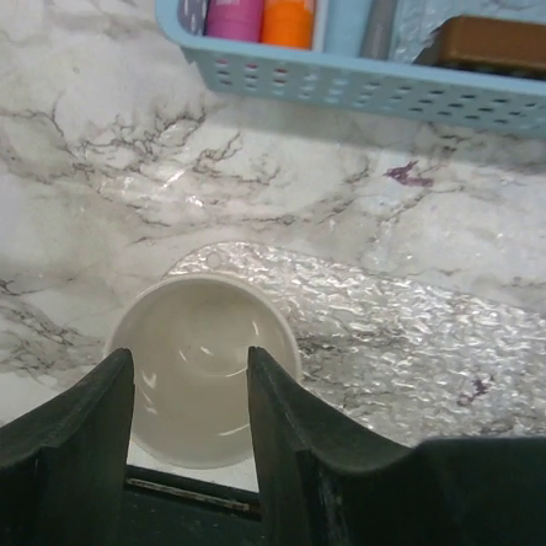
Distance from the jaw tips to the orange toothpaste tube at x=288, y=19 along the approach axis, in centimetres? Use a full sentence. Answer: Along where the gripper points, the separation between its tips and the orange toothpaste tube at x=288, y=19 is 19.5 cm.
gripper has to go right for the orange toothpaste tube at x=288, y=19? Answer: yes
